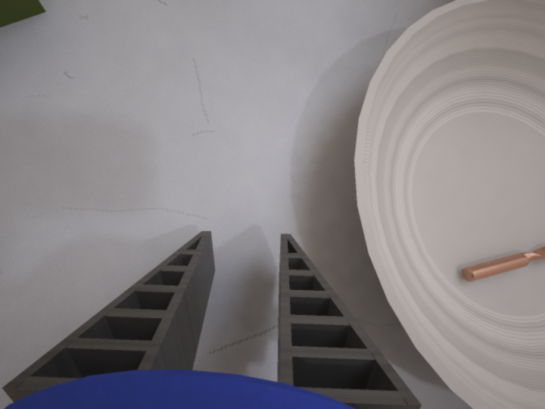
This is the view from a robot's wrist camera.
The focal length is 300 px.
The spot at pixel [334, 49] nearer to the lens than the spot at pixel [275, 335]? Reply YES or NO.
NO
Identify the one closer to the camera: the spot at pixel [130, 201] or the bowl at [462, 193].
the spot at pixel [130, 201]
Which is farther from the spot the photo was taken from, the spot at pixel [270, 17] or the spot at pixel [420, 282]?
the spot at pixel [270, 17]
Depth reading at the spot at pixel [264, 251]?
4.5 inches
